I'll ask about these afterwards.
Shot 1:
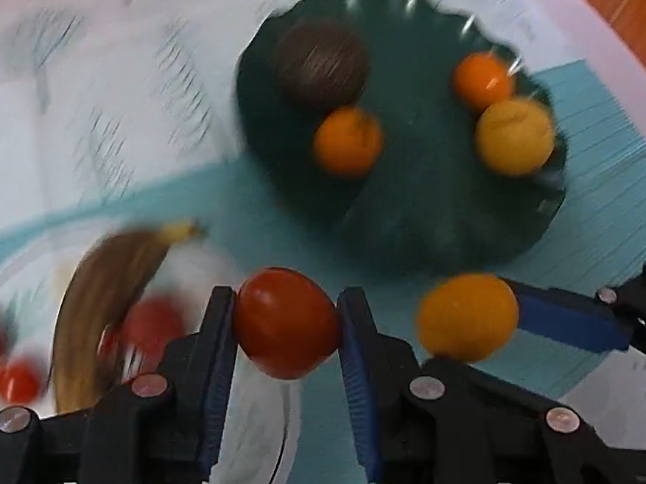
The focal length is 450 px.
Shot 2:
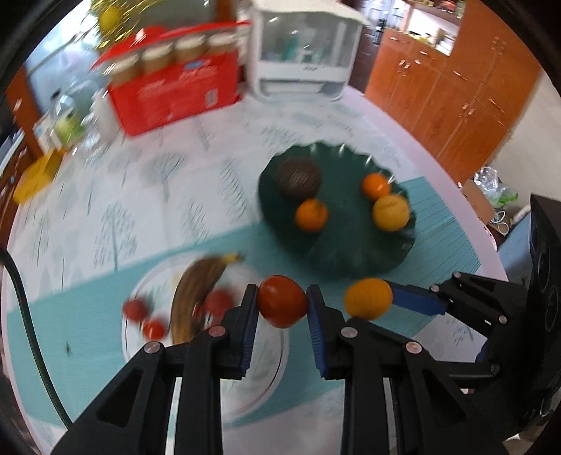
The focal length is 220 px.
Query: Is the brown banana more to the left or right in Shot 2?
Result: left
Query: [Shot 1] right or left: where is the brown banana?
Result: left
